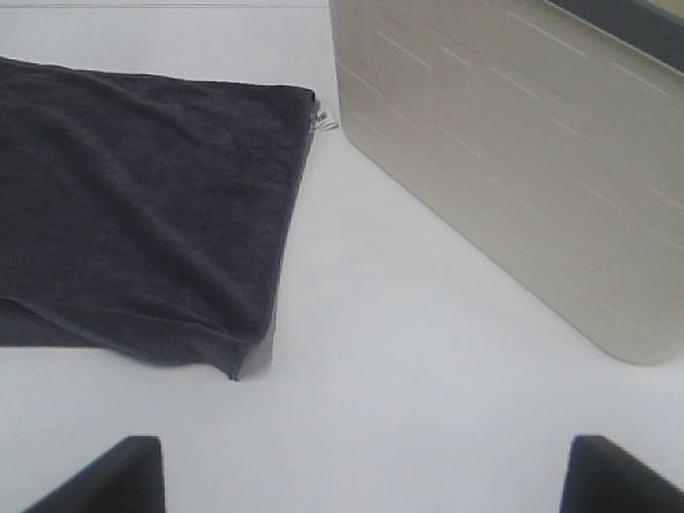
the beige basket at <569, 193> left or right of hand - Right
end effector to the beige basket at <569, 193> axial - 261 mm
